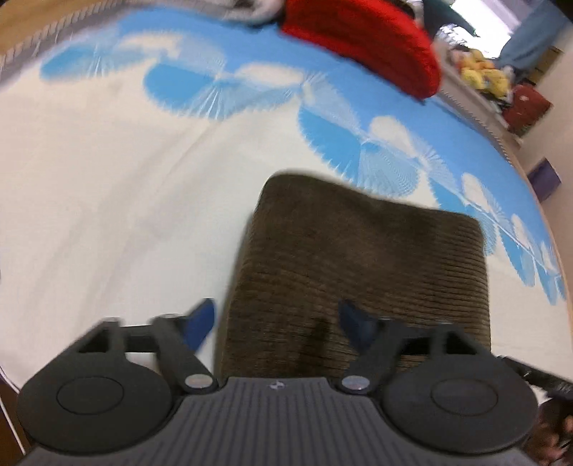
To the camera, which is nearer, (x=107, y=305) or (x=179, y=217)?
(x=107, y=305)

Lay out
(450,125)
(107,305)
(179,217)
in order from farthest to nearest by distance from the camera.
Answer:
(450,125), (179,217), (107,305)

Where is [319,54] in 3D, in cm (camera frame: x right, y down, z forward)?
(11.4, -52.3, 61.7)

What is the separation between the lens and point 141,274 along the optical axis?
0.210 metres

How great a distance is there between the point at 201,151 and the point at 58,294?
0.735ft

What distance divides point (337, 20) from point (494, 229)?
71.8 cm

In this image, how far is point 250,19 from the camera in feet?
1.873

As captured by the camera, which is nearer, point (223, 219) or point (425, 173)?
point (223, 219)

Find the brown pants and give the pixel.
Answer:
(362, 272)

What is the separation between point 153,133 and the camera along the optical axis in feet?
0.941

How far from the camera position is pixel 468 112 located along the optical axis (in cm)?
106.6

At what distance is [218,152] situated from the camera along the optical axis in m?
0.307

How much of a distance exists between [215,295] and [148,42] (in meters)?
0.543

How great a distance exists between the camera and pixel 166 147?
283 millimetres

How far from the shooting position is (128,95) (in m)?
0.304

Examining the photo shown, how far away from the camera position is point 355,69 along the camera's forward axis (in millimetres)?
649

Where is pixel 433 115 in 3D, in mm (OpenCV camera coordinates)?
(527, -425, 730)

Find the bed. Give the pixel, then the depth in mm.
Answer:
[107, 186], 234 mm

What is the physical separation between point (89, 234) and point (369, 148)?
0.441 m
